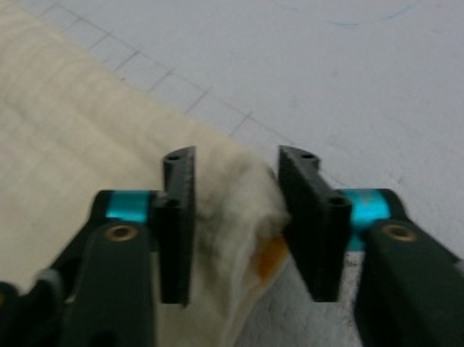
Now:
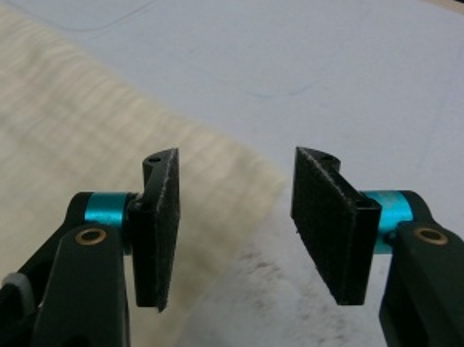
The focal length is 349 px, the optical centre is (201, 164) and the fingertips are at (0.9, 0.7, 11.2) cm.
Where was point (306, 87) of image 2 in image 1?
[408, 7]
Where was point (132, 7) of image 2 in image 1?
out of view
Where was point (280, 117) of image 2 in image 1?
[370, 53]
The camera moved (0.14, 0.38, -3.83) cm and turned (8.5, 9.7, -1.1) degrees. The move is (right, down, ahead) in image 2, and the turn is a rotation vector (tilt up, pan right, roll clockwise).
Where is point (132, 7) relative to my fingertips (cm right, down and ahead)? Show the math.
In image 1: out of view, so can't triangulate
Depth: about 25.2 cm
Right of the camera = (x - centre x) * depth / focal length = (132 - 201) * 25.2 / 349 = -5.0 cm
Down from the camera = (y - centre y) * depth / focal length = (7 - 164) * 25.2 / 349 = -11.3 cm
From the fingertips = (right, down, depth) - fingertips = (-5.0, -11.3, 25.2) - (0.9, 0.7, 11.2) = (-5.9, -12.0, 14.0) cm
Between the fingers? no
